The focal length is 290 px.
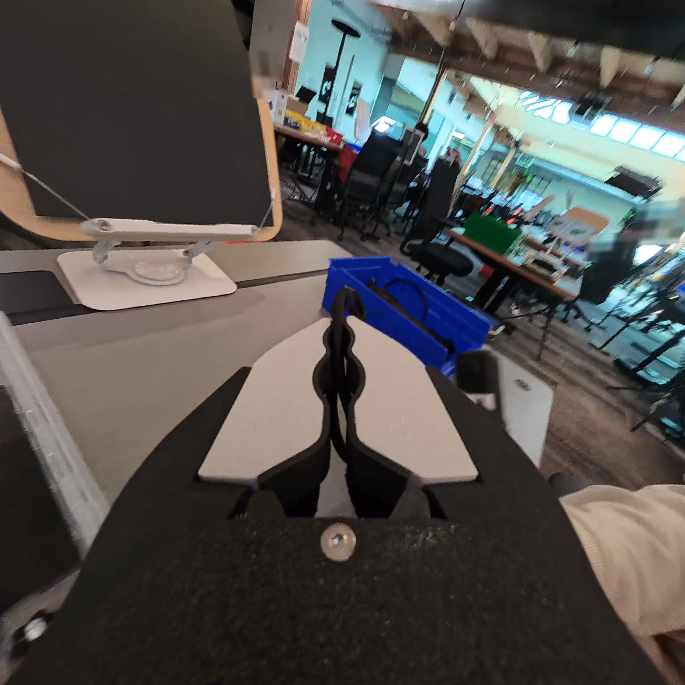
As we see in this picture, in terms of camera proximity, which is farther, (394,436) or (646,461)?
(646,461)

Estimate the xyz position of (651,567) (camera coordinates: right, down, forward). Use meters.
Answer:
(0.293, 0.214, 0.273)

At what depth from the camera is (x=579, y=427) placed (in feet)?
6.16

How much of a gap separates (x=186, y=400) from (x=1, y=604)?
186 mm

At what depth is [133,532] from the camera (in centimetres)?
5.4

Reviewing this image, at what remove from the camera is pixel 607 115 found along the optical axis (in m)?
4.89

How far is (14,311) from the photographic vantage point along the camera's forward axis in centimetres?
34.9

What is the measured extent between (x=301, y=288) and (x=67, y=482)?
48.3cm

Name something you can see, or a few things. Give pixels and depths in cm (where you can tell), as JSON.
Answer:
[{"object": "blue bin", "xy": [445, 319], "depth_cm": 63.0}, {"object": "thin black cable", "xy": [338, 332]}, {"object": "grey desk", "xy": [148, 352], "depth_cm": 36.9}]

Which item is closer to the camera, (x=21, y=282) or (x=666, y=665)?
(x=666, y=665)

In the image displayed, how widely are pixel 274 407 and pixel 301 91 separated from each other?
5373 mm

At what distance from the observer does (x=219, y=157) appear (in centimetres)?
40.4

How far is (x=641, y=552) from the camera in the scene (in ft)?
0.91

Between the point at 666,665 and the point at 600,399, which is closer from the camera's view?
the point at 666,665

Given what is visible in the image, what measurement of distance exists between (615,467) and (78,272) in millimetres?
2505

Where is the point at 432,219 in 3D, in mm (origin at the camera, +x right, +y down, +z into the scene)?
(633, -861, 2018)

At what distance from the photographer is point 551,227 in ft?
7.51

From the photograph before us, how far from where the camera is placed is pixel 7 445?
0.798 ft
